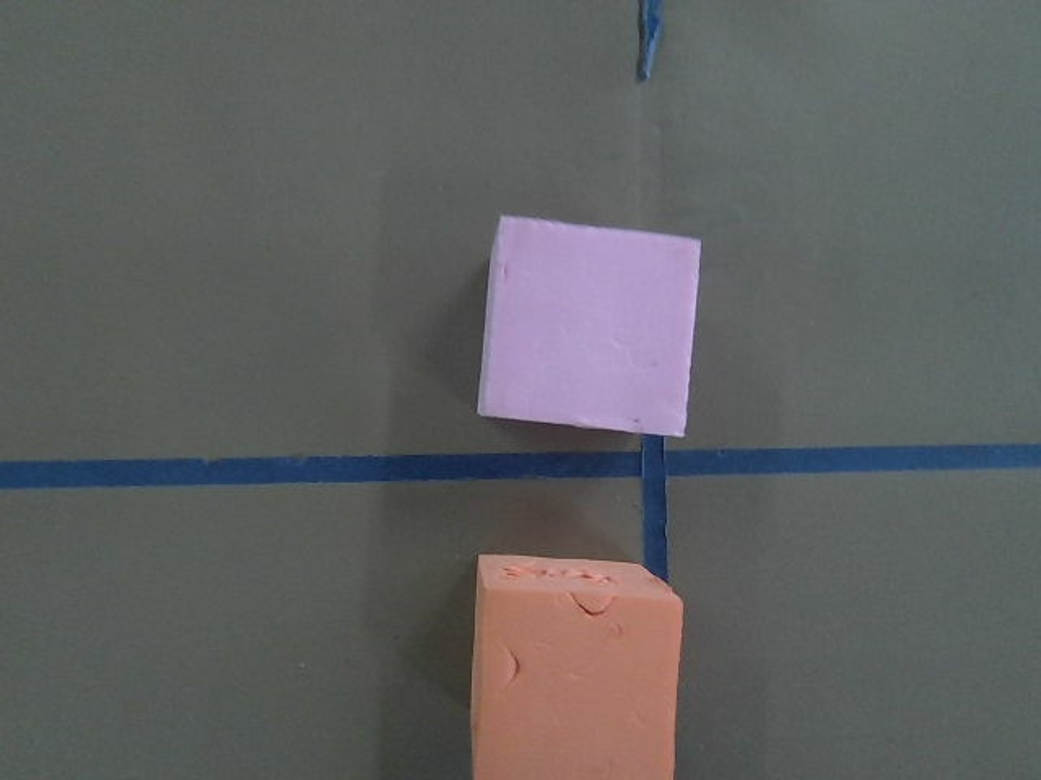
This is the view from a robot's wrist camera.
* **breadth of the pink block at 591,304:** 6.0cm
* **depth reading for the pink block at 591,304:** 21.7cm
